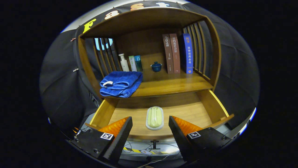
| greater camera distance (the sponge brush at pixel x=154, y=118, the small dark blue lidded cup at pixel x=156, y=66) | the small dark blue lidded cup |
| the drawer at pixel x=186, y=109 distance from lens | 31.9 cm |
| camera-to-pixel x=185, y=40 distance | 28.3 cm |
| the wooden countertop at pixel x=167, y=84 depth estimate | 32.8 cm |
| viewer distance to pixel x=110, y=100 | 36.4 cm |
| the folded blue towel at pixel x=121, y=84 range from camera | 30.2 cm |
